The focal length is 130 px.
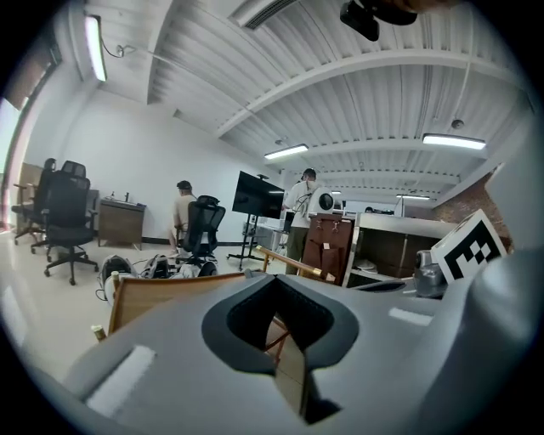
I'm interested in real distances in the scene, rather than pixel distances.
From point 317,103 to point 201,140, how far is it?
2.536 m

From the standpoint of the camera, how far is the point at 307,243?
822mm

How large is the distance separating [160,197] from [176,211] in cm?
113.6

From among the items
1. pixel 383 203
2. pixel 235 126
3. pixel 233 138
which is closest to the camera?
pixel 235 126

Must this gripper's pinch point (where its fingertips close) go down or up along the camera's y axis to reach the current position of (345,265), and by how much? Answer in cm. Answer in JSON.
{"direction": "down", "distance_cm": 24.3}

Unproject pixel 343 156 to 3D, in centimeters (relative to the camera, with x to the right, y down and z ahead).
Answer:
(189.2, -151.8, 293.9)

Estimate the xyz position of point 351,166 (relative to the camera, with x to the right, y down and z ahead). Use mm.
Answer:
(2352, -1429, 3293)

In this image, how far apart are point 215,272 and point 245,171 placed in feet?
9.680

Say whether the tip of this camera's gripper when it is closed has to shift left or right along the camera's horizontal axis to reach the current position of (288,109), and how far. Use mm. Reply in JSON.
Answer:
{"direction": "right", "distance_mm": 289}

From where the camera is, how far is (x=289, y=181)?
4.843 m

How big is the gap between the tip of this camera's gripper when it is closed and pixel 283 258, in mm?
536

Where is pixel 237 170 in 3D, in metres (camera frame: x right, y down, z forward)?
(-0.938, -1.215, 3.355)

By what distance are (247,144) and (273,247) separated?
9.620 ft

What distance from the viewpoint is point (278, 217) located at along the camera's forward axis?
291.6cm

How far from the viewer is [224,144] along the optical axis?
116.94 inches

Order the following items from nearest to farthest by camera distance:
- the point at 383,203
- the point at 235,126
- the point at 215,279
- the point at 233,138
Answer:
the point at 215,279 → the point at 235,126 → the point at 233,138 → the point at 383,203

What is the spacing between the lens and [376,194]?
414.5 cm

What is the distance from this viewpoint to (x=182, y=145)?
7.320ft

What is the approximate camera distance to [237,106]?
6.400ft

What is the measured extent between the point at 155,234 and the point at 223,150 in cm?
248.0

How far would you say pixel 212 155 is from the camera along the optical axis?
108.97 inches

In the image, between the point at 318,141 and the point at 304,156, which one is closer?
the point at 318,141

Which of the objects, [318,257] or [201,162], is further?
[201,162]

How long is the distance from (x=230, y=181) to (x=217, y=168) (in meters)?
0.487

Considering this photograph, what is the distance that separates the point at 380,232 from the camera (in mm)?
824

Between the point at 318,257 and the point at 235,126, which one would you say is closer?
the point at 318,257

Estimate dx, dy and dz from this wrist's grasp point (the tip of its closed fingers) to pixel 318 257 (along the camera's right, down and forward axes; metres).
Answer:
(0.278, 0.209, 0.629)
